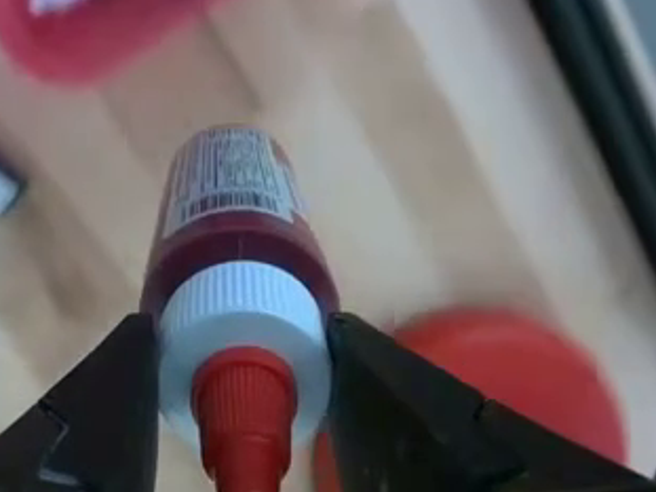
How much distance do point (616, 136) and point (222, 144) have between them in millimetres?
247

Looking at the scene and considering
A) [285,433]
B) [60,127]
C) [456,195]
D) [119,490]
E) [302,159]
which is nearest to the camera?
[119,490]

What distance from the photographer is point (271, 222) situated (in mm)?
114

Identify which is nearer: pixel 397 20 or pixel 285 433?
pixel 285 433

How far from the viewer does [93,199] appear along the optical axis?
0.276 metres

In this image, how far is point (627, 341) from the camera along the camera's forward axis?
0.380 m

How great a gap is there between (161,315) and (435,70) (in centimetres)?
24.6

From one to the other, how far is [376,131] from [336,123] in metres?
0.019

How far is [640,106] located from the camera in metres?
0.341

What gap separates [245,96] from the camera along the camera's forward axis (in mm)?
292

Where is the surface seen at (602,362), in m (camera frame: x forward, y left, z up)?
(0.376, -0.133, -0.058)

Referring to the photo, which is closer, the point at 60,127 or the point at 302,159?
the point at 60,127

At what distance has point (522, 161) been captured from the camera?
1.124 ft

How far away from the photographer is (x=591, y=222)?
0.361 metres

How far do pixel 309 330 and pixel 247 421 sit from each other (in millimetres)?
17

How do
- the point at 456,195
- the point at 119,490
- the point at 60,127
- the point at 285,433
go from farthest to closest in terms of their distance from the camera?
the point at 456,195
the point at 60,127
the point at 285,433
the point at 119,490

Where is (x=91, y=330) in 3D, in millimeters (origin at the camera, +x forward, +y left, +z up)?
(283, 101, -37)

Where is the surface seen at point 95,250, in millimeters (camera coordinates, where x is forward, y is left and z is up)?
(279, 98, -2)

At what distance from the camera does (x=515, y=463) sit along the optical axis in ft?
0.223

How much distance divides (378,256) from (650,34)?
4.258 ft

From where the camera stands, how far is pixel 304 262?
0.111 metres
